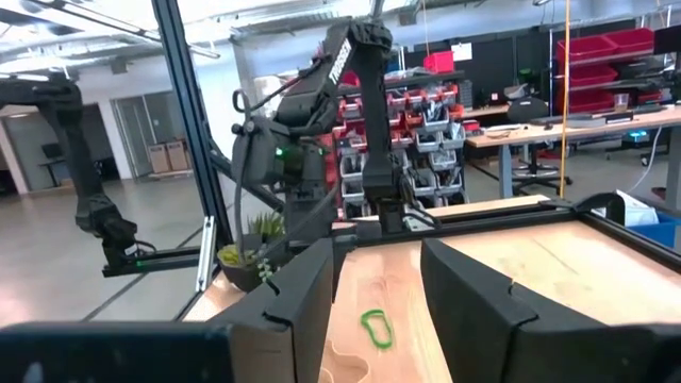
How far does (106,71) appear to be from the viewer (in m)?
4.700

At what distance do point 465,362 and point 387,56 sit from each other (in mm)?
616

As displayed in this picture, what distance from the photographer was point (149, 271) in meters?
0.746

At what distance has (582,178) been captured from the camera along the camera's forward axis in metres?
3.167

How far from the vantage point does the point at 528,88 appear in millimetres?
3513

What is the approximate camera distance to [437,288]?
9.1cm

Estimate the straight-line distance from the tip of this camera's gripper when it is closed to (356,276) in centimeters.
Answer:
49.2

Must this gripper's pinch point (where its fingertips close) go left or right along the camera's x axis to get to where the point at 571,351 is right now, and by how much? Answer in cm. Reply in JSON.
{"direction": "right", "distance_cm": 2.0}

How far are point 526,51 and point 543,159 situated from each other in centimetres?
114.9

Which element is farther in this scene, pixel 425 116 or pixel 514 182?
pixel 514 182

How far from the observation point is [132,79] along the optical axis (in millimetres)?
4756

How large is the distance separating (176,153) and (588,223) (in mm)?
5278

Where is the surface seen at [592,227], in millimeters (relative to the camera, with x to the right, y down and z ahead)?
(459, 62, 627)

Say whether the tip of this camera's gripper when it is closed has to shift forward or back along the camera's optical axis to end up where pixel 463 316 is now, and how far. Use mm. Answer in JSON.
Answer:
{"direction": "back", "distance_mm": 32}

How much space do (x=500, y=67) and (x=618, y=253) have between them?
362.7cm

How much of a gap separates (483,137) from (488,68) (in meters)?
1.833

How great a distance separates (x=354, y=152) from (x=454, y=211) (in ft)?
4.800

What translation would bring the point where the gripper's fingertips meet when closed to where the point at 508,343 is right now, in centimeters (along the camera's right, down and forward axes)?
(1.9, 0.8, -4.9)

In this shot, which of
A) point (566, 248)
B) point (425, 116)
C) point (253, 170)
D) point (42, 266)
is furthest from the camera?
point (42, 266)

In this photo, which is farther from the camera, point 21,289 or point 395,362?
point 21,289

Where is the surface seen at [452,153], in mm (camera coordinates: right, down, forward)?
(689, -247, 2145)

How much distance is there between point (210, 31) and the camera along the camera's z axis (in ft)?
14.378

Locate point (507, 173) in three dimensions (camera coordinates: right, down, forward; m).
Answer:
(1.137, -0.134, 2.368)

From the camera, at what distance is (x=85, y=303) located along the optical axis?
7.760 feet

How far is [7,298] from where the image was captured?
8.613ft

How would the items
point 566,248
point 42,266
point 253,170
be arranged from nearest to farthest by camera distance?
point 253,170 → point 566,248 → point 42,266

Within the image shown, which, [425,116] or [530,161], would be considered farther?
[530,161]
